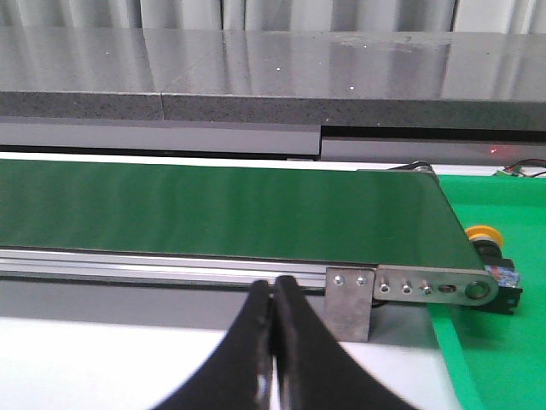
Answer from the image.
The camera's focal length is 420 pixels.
Q: In this image, is the button at <493, 255> over 80 centimeters away from the camera?
A: No
Q: Which one is more distant from the lens: pixel <286, 192> or pixel <451, 297>?
A: pixel <286, 192>
Q: Tell me the distance from the viewpoint to the green conveyor belt at <213, 209>. Report lengths in centimetres.
A: 36.2
Q: Between pixel <171, 157> and pixel <103, 267>, what's closest to the camera?
A: pixel <103, 267>
Q: From the camera, how far is pixel <19, 387> in centimetres?
A: 29.2
Q: Guess how far pixel <477, 353> is from the lens. Report lengths in centimetres.
A: 31.1
Q: Not the pixel distance, the real one: how far is the button at <493, 255> from the green conveyor belt at <213, 209> in centimetres?
A: 24.6
